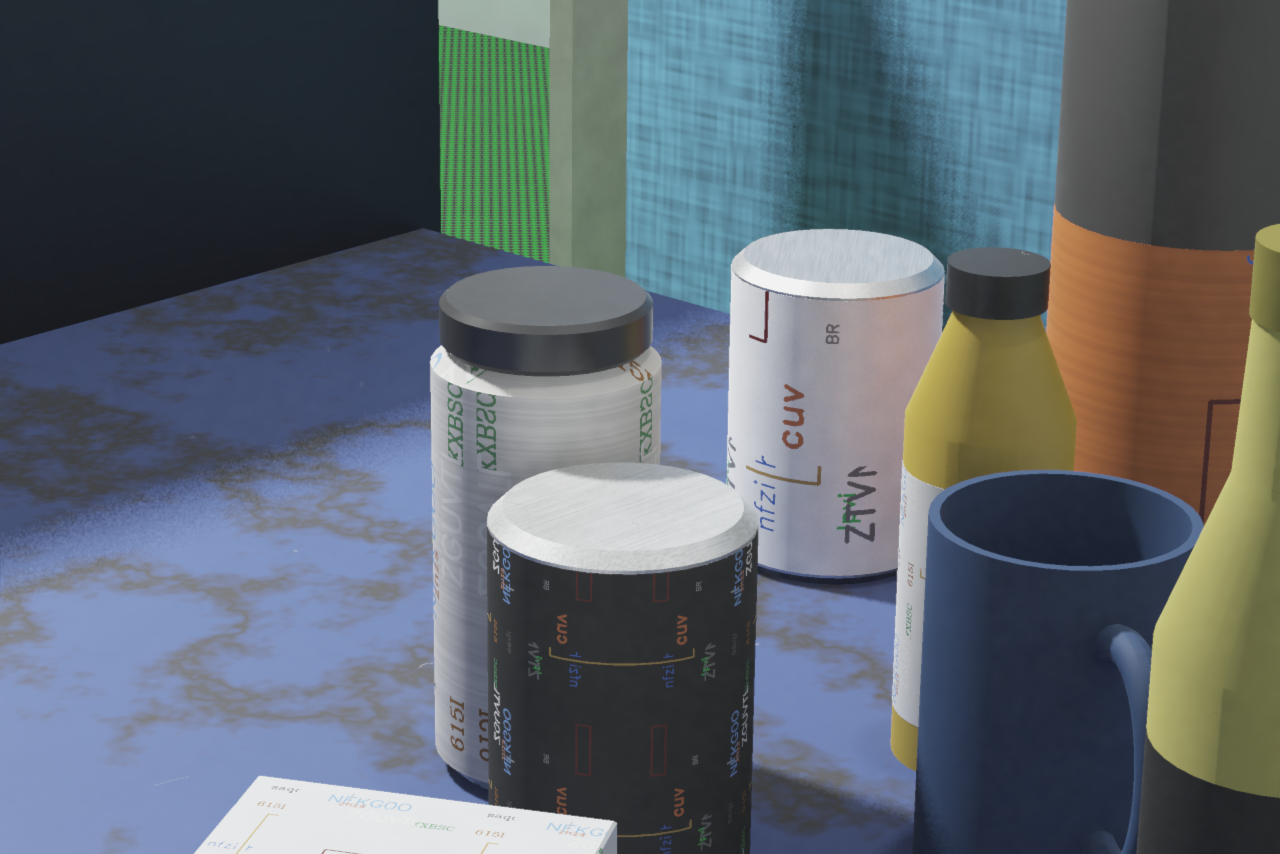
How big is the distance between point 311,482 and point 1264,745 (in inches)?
22.06

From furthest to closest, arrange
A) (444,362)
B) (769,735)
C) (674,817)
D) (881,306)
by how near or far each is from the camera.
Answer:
(881,306) → (769,735) → (444,362) → (674,817)

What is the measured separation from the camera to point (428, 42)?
143.7 cm

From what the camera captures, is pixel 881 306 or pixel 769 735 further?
pixel 881 306

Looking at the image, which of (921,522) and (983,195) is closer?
(921,522)

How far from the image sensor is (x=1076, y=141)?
2.993ft

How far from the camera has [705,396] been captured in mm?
1235

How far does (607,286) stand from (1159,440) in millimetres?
179

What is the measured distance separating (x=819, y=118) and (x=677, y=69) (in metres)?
0.095

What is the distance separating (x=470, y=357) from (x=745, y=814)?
150mm

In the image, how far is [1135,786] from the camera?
2.525 ft

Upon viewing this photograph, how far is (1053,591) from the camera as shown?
78.5cm

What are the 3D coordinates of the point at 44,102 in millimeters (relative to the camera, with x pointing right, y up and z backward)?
(-253, 138, -1275)

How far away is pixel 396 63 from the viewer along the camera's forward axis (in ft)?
4.672

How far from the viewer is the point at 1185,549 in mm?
797

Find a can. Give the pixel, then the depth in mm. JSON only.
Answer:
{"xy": [625, 653], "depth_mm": 792}

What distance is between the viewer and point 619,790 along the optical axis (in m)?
0.805

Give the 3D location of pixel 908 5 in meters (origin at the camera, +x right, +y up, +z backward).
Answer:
(0.129, 0.203, -1.443)
